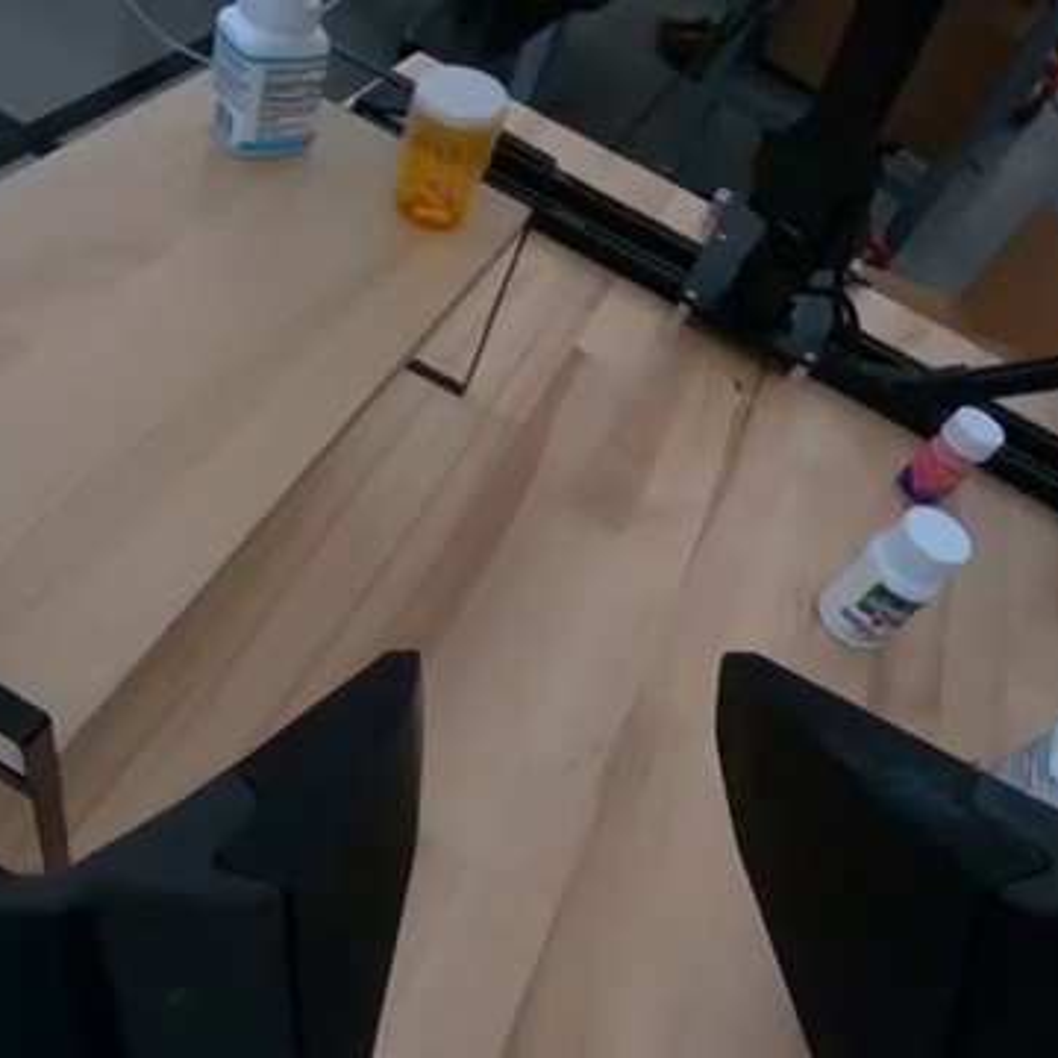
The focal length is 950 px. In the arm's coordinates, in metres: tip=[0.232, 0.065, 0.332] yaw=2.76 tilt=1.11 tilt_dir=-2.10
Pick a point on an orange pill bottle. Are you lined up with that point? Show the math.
Orange pill bottle: at (445, 148)
Going straight down, the gripper lands: below the picture
Error right in the picture: about -0.002 m
Error up in the picture: about 0.383 m
Picture right, in the arm's axes = (cos(yaw), sin(yaw)) = (cos(2.76), sin(2.76)) = (-0.928, 0.372)
Picture up, in the arm's axes = (-sin(yaw), cos(yaw)) = (-0.372, -0.928)
Move = error right * picture right + error up * picture up = -0.002 * (-0.928, 0.372) + 0.383 * (-0.372, -0.928) = (-0.141, -0.356) m
New position = tip + move = (0.232, 0.065) + (-0.141, -0.356) = (0.091, -0.291) m
Distance to move = sqrt((-0.141)^2 + (-0.356)^2) = 0.383 m
Lined up (within 0.02 m)? 0.383 >= 0.02, so no
